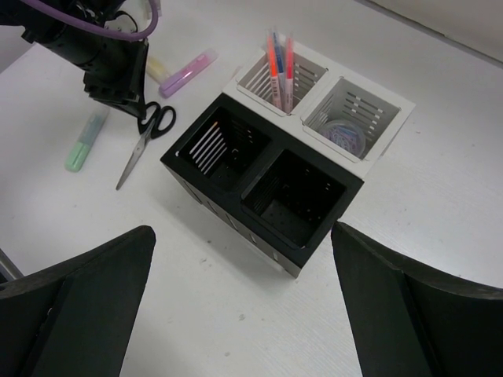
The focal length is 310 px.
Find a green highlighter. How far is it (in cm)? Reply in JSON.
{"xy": [74, 162], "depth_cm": 47.9}
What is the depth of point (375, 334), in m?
0.097
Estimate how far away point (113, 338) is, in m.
0.106
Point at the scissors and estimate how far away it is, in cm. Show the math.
Position in the image: (149, 129)
Endpoints: (115, 189), (165, 106)
Size in pixels = √((165 − 115)² + (189 − 106)²) = 97 px
Actual size ≈ 15.6 cm
Distance from the camera = focal length × actual size ÷ size in pixels = 310 × 15.6 ÷ 97 = 49.9 cm
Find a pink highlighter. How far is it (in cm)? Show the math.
Position in the image: (170, 86)
Endpoints: (160, 94), (214, 51)
Size in pixels = √((214 − 160)² + (94 − 51)²) = 69 px
Actual size ≈ 12.2 cm
Distance from the camera = focal length × actual size ÷ size in pixels = 310 × 12.2 ÷ 69 = 54.8 cm
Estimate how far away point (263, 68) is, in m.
0.381
